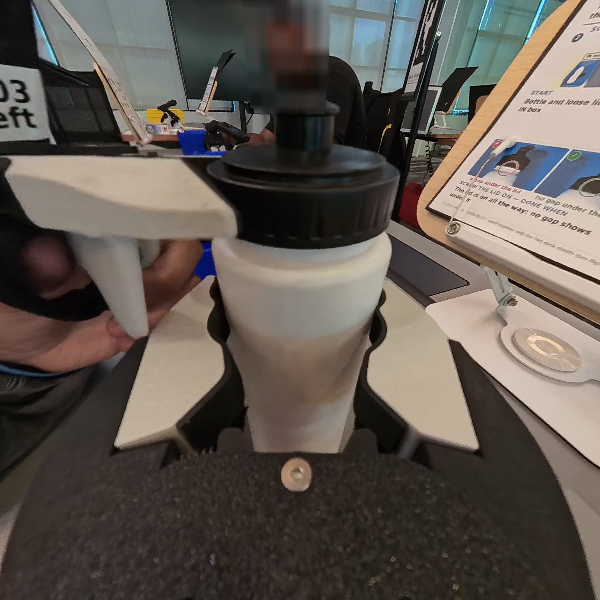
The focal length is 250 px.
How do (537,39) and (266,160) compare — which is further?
(537,39)

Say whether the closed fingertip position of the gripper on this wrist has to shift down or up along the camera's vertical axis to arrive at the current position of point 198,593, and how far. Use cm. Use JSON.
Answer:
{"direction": "down", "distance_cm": 5.3}

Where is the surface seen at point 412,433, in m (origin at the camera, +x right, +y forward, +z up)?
(0.027, 0.061, -0.032)

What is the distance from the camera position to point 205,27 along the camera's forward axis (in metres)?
2.721

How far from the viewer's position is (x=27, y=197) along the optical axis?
0.204ft

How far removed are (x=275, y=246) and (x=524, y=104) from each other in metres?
0.313

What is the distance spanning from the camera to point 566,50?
0.706 feet

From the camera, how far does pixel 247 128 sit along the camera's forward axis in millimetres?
3720

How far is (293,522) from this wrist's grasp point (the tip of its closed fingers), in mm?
111

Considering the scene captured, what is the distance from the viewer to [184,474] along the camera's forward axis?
0.160 feet

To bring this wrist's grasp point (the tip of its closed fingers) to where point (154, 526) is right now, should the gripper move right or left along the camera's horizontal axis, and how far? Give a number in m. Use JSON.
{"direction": "left", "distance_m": 0.024}

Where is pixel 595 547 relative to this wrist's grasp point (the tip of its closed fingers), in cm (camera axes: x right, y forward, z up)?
(19.4, 2.2, -17.2)

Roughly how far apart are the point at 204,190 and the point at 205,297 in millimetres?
56

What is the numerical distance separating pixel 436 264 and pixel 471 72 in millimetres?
3356

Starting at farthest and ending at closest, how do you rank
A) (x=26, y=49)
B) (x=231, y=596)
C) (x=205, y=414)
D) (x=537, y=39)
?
1. (x=537, y=39)
2. (x=26, y=49)
3. (x=205, y=414)
4. (x=231, y=596)

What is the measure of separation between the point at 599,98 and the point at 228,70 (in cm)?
388.5

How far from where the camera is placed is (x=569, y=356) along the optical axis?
27.9cm

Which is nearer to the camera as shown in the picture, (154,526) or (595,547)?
(154,526)

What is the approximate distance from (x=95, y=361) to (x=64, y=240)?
0.309ft

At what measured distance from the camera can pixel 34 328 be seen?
124 millimetres

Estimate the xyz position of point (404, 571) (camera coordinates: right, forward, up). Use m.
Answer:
(0.016, 0.038, -0.041)

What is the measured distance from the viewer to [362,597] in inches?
1.43

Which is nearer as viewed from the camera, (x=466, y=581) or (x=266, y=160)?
(x=466, y=581)

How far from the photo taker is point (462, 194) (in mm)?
255

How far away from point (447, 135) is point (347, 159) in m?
2.873

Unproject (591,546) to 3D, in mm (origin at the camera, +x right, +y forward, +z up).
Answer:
(191, 165, -162)

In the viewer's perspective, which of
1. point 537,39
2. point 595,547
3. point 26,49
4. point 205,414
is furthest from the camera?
point 537,39
